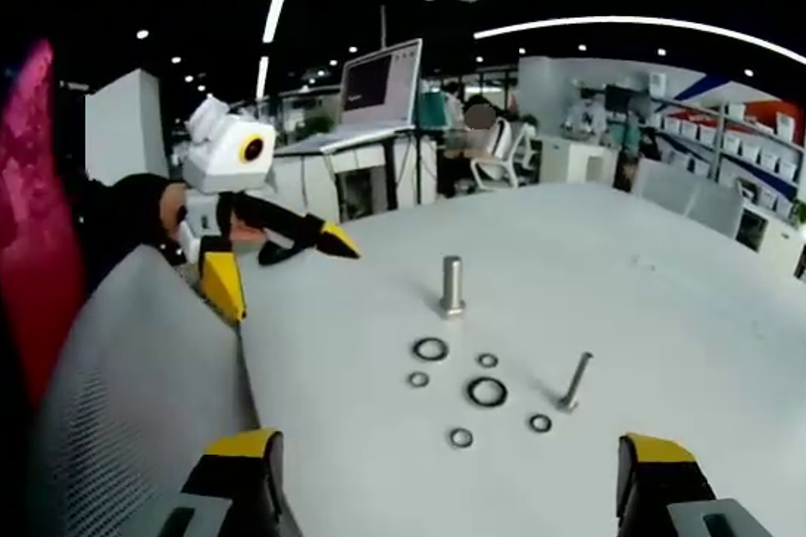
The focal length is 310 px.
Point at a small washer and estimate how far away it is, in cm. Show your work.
Pixel: (489, 392)
Edges: (466, 392), (508, 392)
Apparent span = 508 - 466 = 42 px
Real span ~ 3.5 cm
Distance = focal length * real span / apparent span = 310 * 3.5 / 42 = 25.8 cm
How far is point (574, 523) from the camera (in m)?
0.151
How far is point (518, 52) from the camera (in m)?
3.271
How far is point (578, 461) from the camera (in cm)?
19.0
